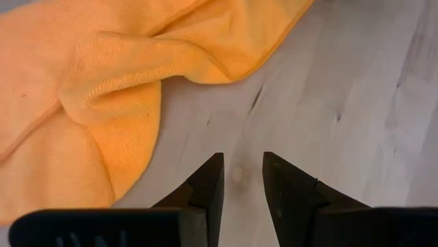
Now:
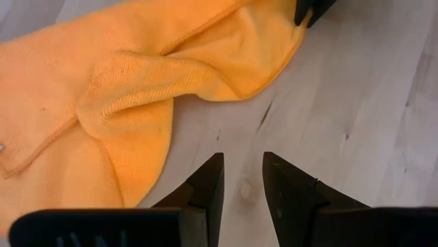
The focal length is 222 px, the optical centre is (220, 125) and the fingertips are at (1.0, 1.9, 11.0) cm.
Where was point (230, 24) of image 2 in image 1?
[219, 4]
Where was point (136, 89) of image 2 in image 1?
[121, 72]
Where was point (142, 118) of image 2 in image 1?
[129, 102]
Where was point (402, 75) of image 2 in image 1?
[393, 56]
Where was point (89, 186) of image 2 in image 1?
[77, 173]
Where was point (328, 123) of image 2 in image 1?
[320, 105]
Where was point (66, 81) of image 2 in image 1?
[46, 65]
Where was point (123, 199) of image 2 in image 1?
[113, 186]
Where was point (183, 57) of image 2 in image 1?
[170, 38]
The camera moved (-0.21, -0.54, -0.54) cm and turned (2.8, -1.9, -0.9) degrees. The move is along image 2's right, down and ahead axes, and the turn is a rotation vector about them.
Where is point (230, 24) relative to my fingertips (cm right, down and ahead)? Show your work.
In image 1: (219, 4)
Lens distortion: small
With the camera's turn undone = (219, 4) rotated by (-2.8, 1.9, 0.9) degrees = (228, 18)
Parallax in y = 18 − 24 = -6 px, too small to triangulate
Depth ≈ 23.0 cm
Right of the camera = (x − centre x) × depth ÷ focal length = (230 − 220) × 23.0 ÷ 222 = 1.0 cm
Down from the camera = (y − centre y) × depth ÷ focal length = (24 − 125) × 23.0 ÷ 222 = -10.5 cm
From the fingertips = (right, down, depth) − fingertips = (1.0, -10.5, 23.0) − (1.0, 1.9, 11.0) = (0.0, -12.4, 12.0) cm
Between the fingers? no
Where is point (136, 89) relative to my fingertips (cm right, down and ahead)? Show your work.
In image 1: (121, 72)
Lens distortion: small
With the camera's turn undone = (121, 72) rotated by (-2.8, 1.9, 0.9) degrees = (131, 83)
Parallax in y = 83 − 89 = -6 px, too small to triangulate
Depth ≈ 18.6 cm
Right of the camera = (x − centre x) × depth ÷ focal length = (136 − 220) × 18.6 ÷ 222 = -7.0 cm
Down from the camera = (y − centre y) × depth ÷ focal length = (89 − 125) × 18.6 ÷ 222 = -3.0 cm
From the fingertips = (right, down, depth) − fingertips = (-7.0, -3.0, 18.6) − (1.0, 1.9, 11.0) = (-8.0, -4.9, 7.6) cm
Between the fingers? no
